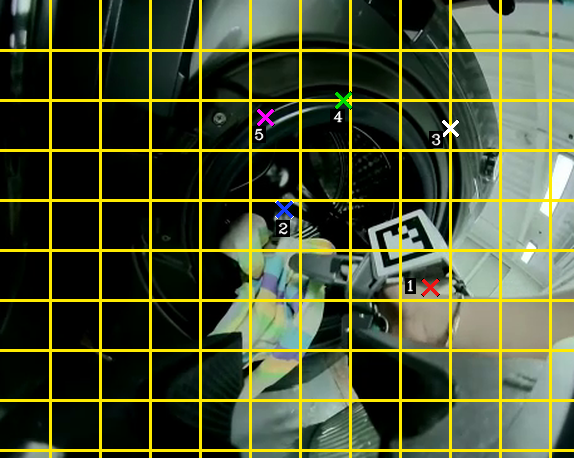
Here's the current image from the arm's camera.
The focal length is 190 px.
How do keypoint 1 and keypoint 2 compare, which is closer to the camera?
keypoint 1
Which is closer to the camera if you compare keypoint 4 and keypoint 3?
keypoint 4
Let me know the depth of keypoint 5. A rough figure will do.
155 mm
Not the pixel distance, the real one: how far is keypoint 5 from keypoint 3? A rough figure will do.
238 mm
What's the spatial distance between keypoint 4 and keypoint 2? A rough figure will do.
524 mm
